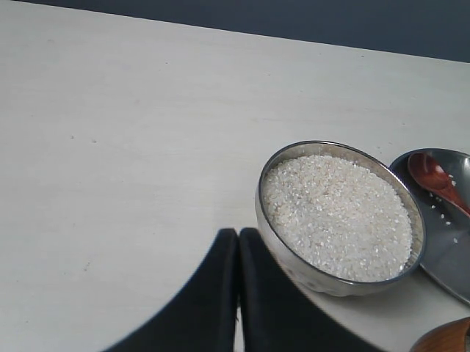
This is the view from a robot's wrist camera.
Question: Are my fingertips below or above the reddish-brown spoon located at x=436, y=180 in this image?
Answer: below

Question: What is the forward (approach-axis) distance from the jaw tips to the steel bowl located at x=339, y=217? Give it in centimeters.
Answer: around 15.9 centimeters

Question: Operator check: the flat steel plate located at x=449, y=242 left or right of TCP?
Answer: right

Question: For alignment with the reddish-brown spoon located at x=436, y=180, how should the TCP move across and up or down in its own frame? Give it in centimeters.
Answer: right: 21.9 centimeters / down: 8.9 centimeters

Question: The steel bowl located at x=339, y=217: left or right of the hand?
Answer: right

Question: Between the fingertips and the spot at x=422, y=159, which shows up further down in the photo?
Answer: the fingertips

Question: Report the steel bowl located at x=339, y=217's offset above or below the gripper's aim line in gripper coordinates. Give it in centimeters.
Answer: down: 7.6 centimeters

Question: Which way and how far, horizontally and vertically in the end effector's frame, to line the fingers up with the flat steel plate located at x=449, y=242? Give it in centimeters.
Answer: right: 20.9 centimeters / down: 13.0 centimeters

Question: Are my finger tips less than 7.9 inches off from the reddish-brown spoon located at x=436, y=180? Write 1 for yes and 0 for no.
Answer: 0

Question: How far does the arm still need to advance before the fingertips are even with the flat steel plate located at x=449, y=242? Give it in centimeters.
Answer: around 20.5 centimeters

